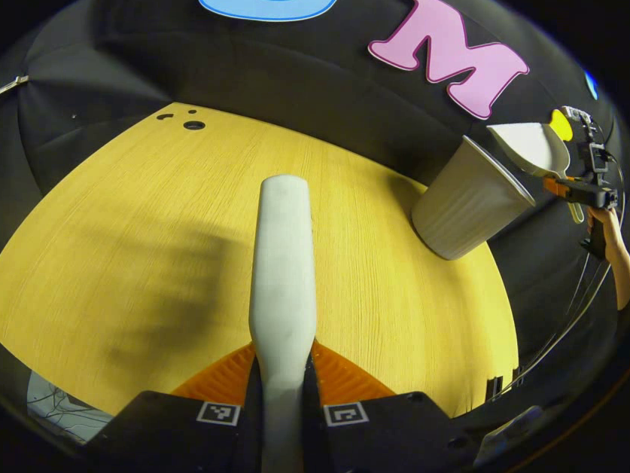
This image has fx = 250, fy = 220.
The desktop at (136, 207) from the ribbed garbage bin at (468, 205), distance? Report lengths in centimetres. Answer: 57.8 centimetres
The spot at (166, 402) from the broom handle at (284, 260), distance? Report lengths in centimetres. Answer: 9.8 centimetres
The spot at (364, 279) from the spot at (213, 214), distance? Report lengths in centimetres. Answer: 25.8 centimetres
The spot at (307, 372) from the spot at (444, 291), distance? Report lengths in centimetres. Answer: 42.0 centimetres
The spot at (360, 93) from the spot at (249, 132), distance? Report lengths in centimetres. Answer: 30.4 centimetres
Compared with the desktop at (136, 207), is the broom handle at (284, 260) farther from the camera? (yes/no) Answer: no
